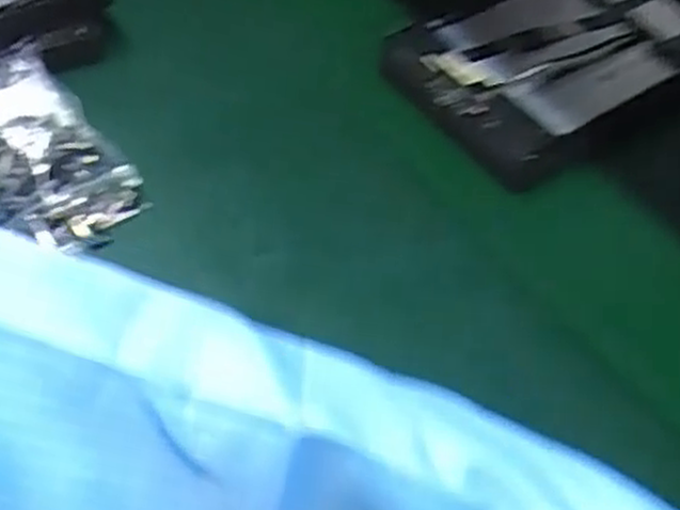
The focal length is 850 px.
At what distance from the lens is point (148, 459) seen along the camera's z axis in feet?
0.770

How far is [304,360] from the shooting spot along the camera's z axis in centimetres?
25.8

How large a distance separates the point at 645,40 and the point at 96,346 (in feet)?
1.850

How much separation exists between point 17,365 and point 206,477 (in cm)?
6.1

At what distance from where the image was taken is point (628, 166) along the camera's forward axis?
0.621 m

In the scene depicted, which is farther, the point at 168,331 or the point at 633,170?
the point at 633,170

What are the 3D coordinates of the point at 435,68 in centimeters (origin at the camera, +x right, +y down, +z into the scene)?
(6.9, -13.7, 62.8)

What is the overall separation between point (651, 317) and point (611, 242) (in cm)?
5.2

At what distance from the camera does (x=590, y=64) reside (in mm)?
649

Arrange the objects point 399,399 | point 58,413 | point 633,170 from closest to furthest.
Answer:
1. point 58,413
2. point 399,399
3. point 633,170

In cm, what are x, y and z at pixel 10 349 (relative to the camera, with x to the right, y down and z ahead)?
(-8.9, 2.6, 22.3)

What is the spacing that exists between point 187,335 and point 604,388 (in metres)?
0.350

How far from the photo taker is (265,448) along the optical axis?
0.775 feet

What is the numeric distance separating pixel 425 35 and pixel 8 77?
30.9cm

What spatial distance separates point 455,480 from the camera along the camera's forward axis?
248 millimetres

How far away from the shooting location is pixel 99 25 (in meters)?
0.600

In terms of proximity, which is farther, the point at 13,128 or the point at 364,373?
the point at 13,128

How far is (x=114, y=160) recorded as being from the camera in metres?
0.533

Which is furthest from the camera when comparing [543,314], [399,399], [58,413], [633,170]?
[633,170]

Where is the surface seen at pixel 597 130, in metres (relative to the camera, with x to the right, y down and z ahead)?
(0.179, -0.088, 0.612)

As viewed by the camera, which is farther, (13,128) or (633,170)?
(633,170)

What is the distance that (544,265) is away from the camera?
1.757 feet

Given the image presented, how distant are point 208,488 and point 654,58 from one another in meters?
0.540
